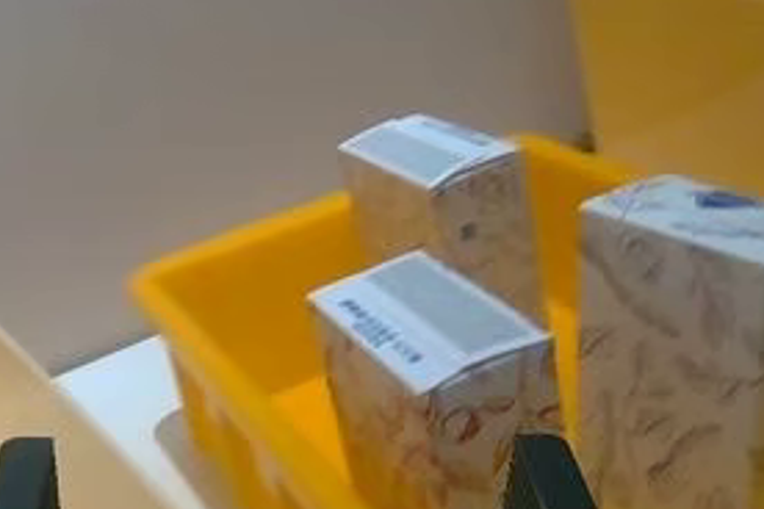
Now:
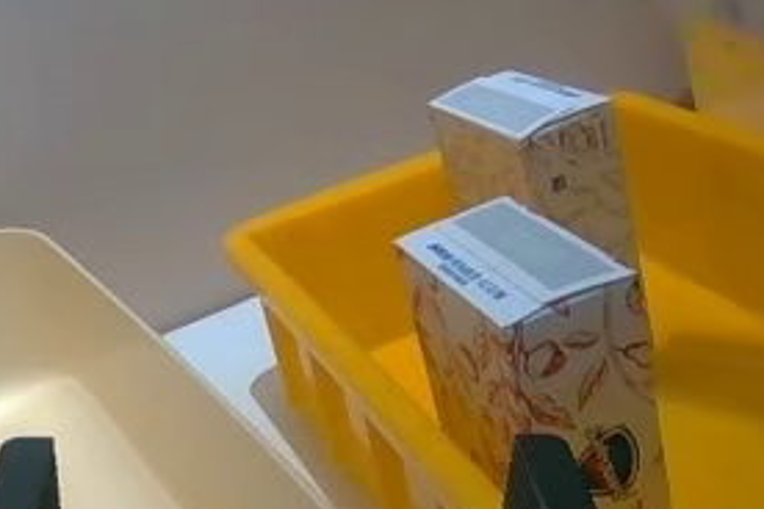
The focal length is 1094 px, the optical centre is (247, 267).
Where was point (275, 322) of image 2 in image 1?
[180, 367]
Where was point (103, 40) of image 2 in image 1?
[4, 71]
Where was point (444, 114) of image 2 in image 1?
[354, 159]
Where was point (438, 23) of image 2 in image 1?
[345, 60]
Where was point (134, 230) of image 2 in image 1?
[33, 266]
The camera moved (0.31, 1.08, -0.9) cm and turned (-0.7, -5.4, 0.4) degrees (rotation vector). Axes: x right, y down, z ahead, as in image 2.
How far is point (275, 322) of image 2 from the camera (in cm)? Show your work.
Match in image 1: (180, 367)
Lens distortion: small
Without the rotation = (180, 367) rotated by (0.7, 5.4, -0.4) degrees = (284, 354)
Shift in y = 354 - 322 = 32 px
Pixels from centre = 354 - 267 = 87 px
Depth = (focal length * move down - pixels from centre * move ahead) / shift = (1094 * 1.08 - 87 * (-0.9)) / 32 = (1181.52 - (-78.3)) / 32 = 1259.82 / 32 = 39.4 cm
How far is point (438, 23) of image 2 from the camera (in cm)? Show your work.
Match in image 1: (345, 60)
Lens distortion: small
Without the rotation = (345, 60) rotated by (0.7, 5.4, -0.4) degrees = (449, 42)
Shift in y = 42 - 23 = 19 px
Pixels from centre = 42 - 267 = -225 px
Depth = (focal length * move down - pixels from centre * move ahead) / shift = (1094 * 1.08 - (-225) * (-0.9)) / 19 = (1181.52 - 202.5) / 19 = 979.02 / 19 = 51.5 cm
